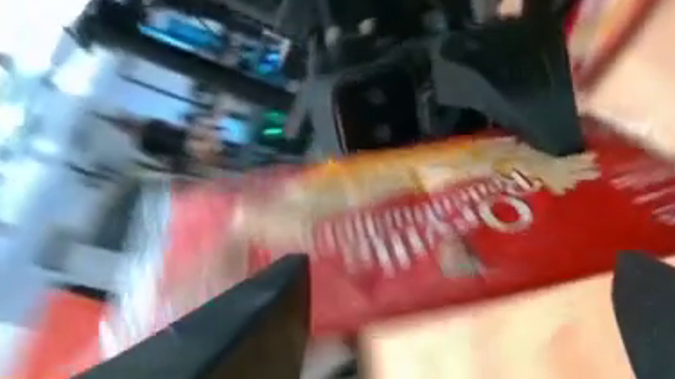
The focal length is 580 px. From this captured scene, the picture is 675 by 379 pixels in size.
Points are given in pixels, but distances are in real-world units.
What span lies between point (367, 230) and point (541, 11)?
5.52 inches

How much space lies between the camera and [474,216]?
0.553 feet

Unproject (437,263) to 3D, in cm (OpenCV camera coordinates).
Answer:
(2.7, 2.0, 15.4)

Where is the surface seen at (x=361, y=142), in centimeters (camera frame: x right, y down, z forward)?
(1.3, -2.2, 27.8)

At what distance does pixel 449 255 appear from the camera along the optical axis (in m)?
0.156

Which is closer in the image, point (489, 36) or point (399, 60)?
point (489, 36)

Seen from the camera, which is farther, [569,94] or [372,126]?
[372,126]

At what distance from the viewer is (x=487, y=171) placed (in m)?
0.188

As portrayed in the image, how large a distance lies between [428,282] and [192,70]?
1.030 metres

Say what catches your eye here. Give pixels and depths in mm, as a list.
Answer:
- held bag (469,227): 165 mm

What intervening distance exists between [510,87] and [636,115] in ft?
0.979

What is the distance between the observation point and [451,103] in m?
0.244

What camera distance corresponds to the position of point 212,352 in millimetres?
68

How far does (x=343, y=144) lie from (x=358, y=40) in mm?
65

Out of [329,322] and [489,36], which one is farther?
[489,36]

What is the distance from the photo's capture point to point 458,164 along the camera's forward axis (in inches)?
7.62

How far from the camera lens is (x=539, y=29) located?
23.3 centimetres

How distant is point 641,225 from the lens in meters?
0.154
